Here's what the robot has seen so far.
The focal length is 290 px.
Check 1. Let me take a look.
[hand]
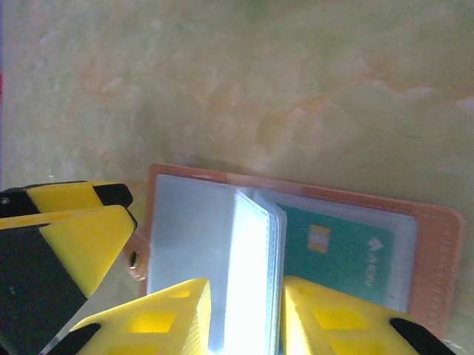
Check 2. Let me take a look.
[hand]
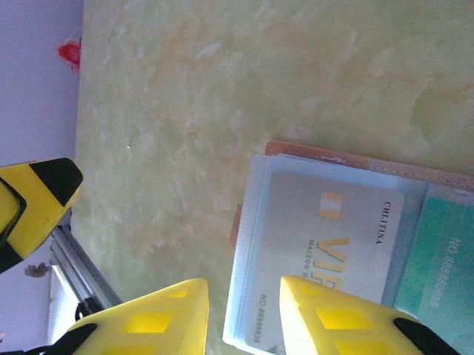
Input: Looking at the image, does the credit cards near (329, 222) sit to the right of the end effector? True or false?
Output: true
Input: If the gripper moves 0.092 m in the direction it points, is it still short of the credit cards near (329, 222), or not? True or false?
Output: false
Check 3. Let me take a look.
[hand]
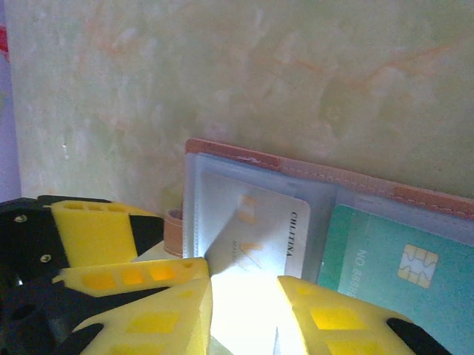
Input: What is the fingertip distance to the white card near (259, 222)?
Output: ~0.03 m
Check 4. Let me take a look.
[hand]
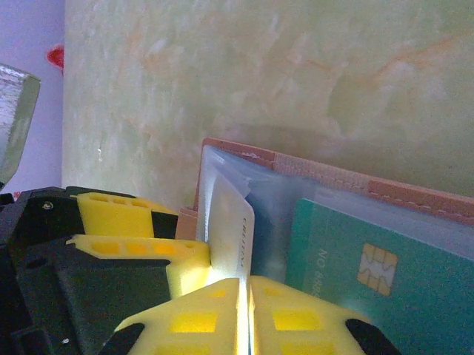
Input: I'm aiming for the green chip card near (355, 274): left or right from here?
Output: right
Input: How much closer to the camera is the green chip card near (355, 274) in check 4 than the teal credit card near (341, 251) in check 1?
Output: 0.04 m
